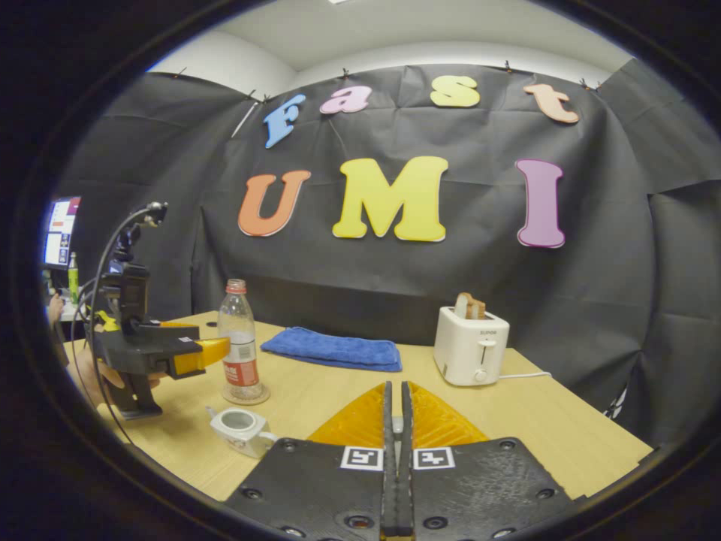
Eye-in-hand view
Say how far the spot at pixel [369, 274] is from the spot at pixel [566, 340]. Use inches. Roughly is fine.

24 inches.

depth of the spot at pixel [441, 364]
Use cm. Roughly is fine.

48 centimetres.

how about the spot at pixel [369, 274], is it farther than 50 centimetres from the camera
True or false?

True.

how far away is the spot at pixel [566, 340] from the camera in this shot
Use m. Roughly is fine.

0.47 metres.

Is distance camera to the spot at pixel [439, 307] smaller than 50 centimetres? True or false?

False.

